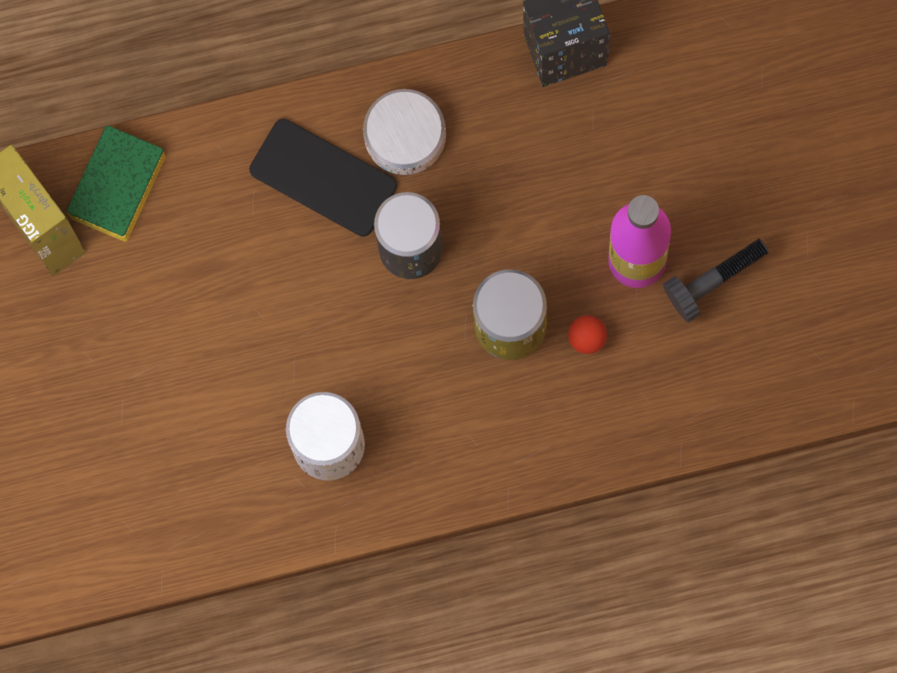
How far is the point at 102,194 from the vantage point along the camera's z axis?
3890mm

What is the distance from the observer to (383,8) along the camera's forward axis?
4.743 meters

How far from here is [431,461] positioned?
3862 millimetres

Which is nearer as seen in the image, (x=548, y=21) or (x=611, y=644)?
(x=548, y=21)

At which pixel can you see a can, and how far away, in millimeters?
(404, 131), 3892 millimeters

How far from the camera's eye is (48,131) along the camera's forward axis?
4.723m

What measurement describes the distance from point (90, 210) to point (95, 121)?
33.56 inches

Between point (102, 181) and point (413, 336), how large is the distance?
359 mm

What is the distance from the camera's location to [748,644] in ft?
15.030

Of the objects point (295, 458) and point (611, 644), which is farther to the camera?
point (611, 644)

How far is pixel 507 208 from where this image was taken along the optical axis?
12.828ft

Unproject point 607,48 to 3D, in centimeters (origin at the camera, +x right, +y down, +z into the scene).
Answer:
(16.3, -29.6, 386.6)

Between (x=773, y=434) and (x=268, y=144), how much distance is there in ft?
1.978

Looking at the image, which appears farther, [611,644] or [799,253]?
[611,644]

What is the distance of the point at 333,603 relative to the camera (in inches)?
181.22

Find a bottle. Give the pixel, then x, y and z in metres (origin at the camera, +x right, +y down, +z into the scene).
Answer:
(639, 243), at (0.189, -0.092, 3.728)

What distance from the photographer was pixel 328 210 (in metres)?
3.906

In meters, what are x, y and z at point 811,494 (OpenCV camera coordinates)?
(0.444, 0.193, 4.614)

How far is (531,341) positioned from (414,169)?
23.0 centimetres
